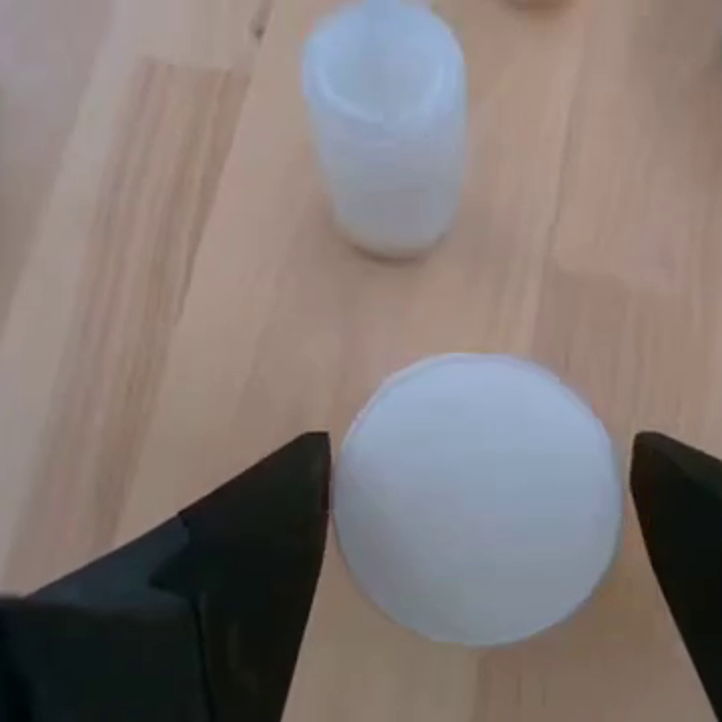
**Scanning the photo from top to bottom, which of the white-capped bottle seen at (384, 69) or the round white cap seen at (478, 492) would you reach first?**
the white-capped bottle

**To find the round white cap seen at (478, 492) in a copy of this photo flipped top-to-bottom, should you look on the right or left?**
right

**Mirror this picture across its horizontal midline: is the round white cap seen at (478, 492) now left or right of centre?**
right

**If y counts upward from the bottom of the image, does min(y of the white-capped bottle seen at (384, 69), y of the round white cap seen at (478, 492)) equal the y of the white-capped bottle seen at (384, 69)?**
no

